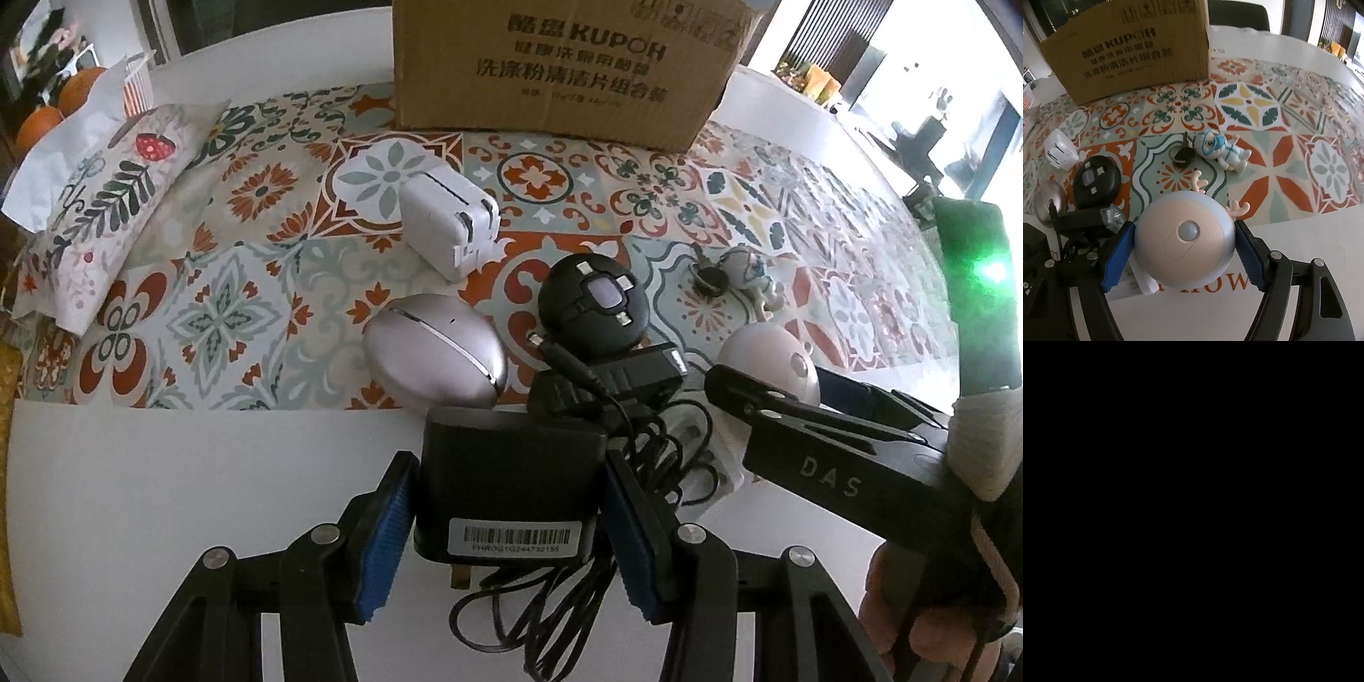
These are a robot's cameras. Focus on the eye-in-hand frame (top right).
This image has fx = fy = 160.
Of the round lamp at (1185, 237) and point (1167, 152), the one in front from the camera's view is the round lamp at (1185, 237).
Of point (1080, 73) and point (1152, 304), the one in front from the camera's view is point (1152, 304).
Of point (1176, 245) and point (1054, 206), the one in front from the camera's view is point (1176, 245).
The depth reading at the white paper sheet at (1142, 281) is 9.9 cm.
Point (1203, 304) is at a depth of 10.1 cm.
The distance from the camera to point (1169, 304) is 10.2 cm.
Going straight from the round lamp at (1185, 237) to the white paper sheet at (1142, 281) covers 5.7 cm.
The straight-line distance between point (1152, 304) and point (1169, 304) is 1.6 cm.
